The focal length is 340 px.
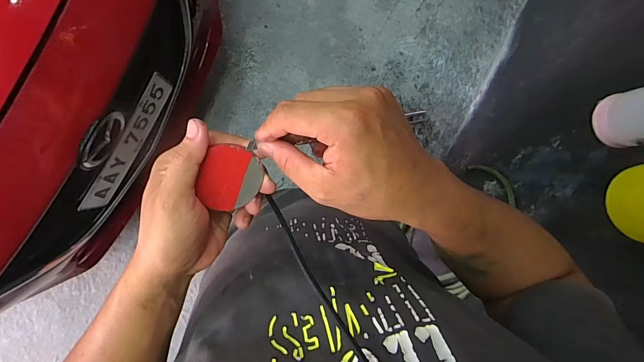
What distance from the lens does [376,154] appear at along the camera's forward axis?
22.1 cm

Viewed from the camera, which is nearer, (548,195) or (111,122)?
(111,122)

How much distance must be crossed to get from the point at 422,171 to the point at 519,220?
145mm

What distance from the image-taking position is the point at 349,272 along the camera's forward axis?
1.018ft

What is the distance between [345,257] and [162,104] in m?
0.827

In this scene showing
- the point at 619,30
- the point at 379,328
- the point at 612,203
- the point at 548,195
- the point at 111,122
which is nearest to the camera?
the point at 379,328

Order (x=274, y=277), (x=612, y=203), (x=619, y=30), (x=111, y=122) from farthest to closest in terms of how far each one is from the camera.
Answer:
(x=619, y=30), (x=111, y=122), (x=612, y=203), (x=274, y=277)

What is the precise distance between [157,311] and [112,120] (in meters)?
0.610

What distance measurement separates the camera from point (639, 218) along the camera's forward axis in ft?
1.355

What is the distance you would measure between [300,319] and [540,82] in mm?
1227

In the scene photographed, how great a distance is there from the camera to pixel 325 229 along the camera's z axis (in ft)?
1.247

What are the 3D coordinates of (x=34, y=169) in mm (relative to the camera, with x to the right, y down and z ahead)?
(-961, -38, 1123)

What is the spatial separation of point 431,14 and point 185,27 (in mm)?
1073

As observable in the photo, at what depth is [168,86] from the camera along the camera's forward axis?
936 millimetres

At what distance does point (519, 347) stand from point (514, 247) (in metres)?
0.102

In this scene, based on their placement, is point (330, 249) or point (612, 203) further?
point (612, 203)

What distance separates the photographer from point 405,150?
0.235 m

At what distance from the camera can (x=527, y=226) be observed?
32.3cm

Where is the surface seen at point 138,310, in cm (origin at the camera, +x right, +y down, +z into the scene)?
(-15.2, 10.8, 27.9)

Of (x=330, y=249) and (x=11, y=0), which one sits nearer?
(x=330, y=249)

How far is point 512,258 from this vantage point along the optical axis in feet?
1.040

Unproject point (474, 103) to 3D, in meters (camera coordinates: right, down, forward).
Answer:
(0.657, -0.336, 1.453)

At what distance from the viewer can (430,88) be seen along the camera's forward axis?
146.2 centimetres
